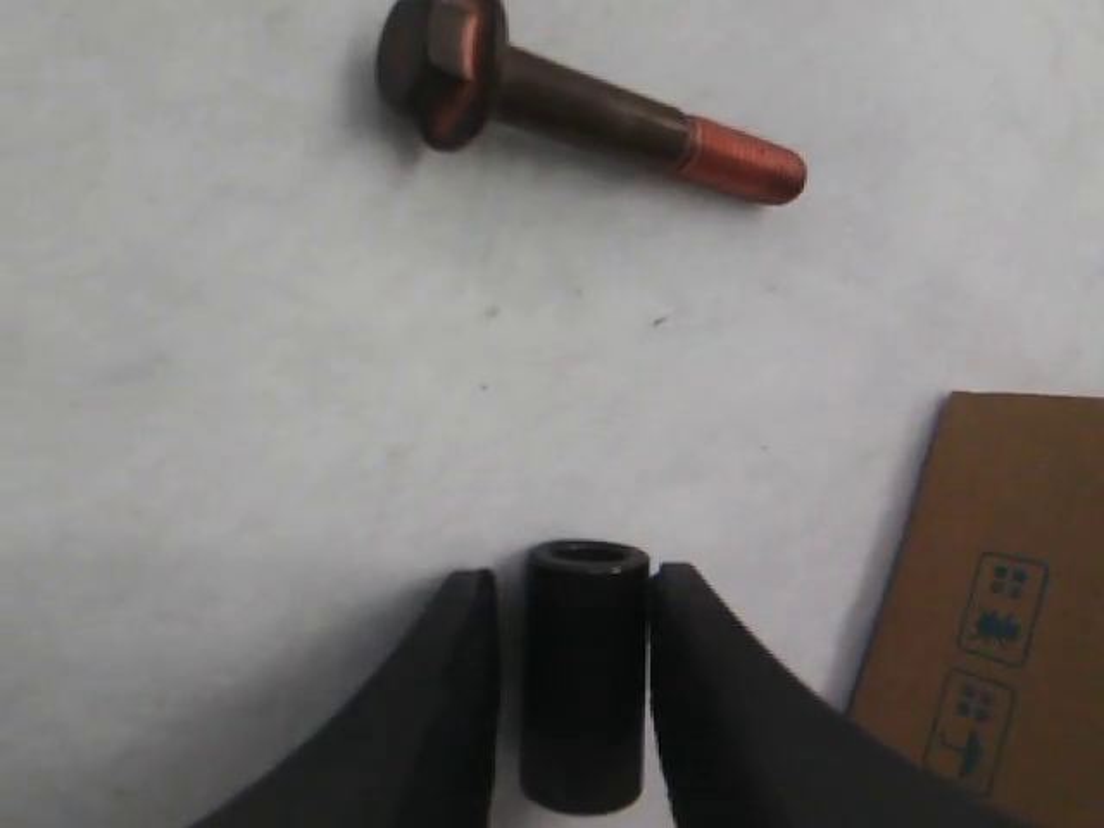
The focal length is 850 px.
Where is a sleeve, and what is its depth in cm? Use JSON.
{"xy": [583, 689], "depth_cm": 11.0}
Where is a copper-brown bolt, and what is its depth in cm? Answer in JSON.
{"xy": [578, 106], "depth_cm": 11.0}
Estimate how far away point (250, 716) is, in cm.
10.1
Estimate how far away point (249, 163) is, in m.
0.098
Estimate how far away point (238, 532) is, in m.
0.099
